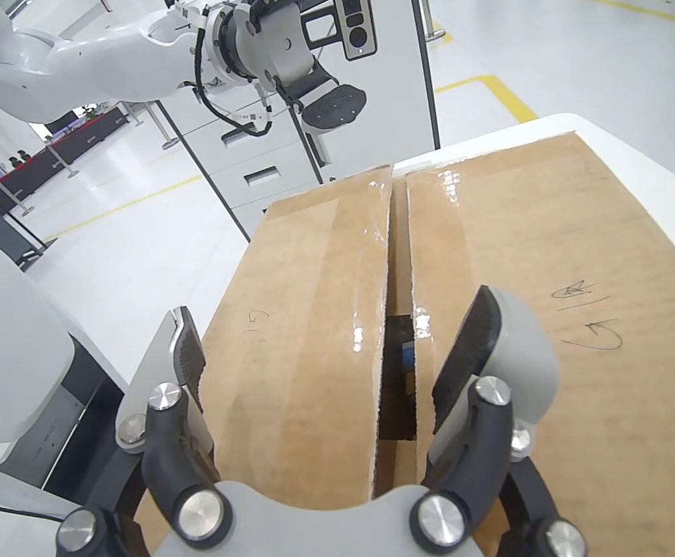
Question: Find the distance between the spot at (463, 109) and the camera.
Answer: Roughly 190 centimeters.

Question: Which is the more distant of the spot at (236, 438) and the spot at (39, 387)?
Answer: That would be the spot at (39, 387).

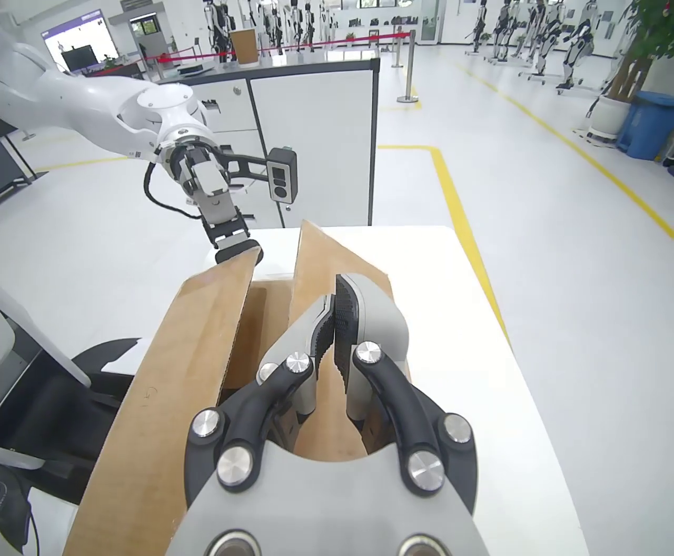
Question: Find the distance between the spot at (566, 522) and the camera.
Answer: Roughly 25 centimeters.

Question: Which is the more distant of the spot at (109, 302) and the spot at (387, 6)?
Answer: That would be the spot at (387, 6).

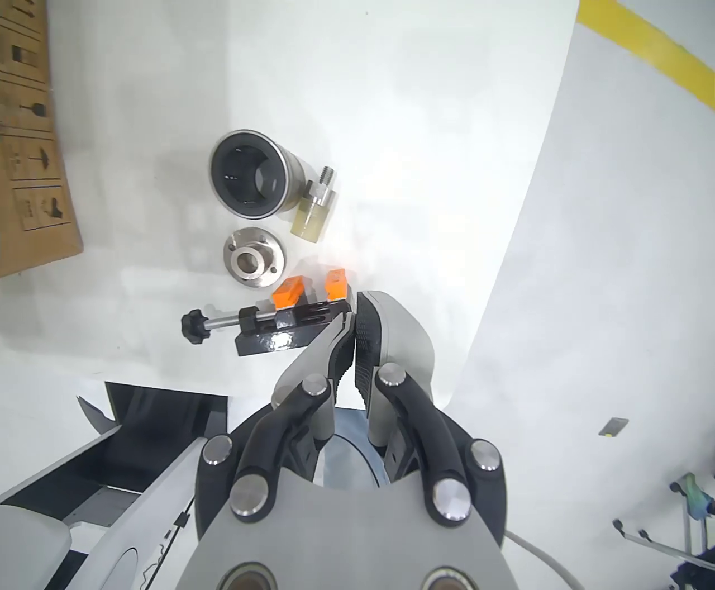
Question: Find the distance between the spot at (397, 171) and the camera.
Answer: Roughly 23 centimeters.

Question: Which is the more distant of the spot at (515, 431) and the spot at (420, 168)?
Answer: That would be the spot at (515, 431).

